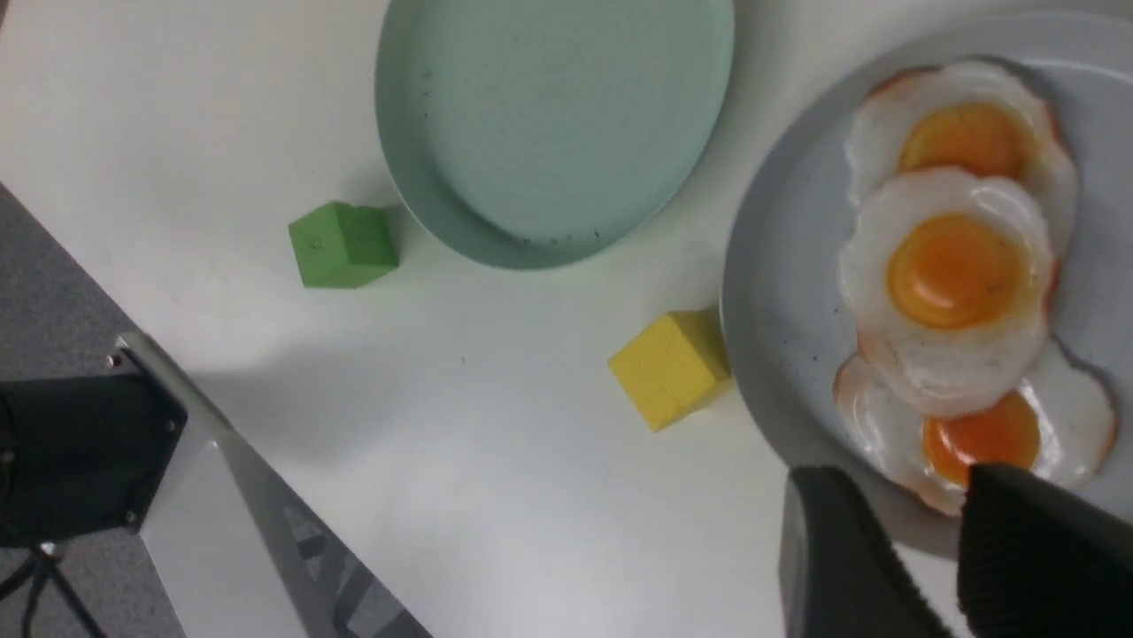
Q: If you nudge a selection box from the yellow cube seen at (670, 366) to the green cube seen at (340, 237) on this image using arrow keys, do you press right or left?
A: left
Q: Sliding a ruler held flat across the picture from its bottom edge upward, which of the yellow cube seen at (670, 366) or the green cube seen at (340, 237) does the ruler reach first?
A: the yellow cube
